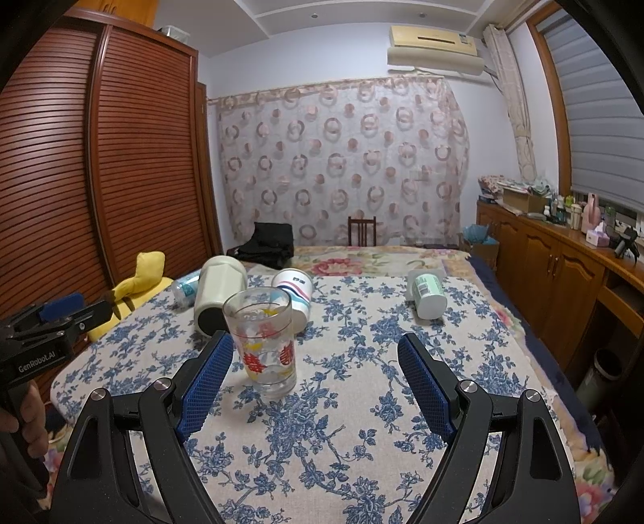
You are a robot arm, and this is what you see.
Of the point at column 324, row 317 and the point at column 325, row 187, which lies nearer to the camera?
the point at column 324, row 317
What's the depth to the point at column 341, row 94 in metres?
1.72 metres
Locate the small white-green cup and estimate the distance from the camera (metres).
column 426, row 294, 0.32 metres
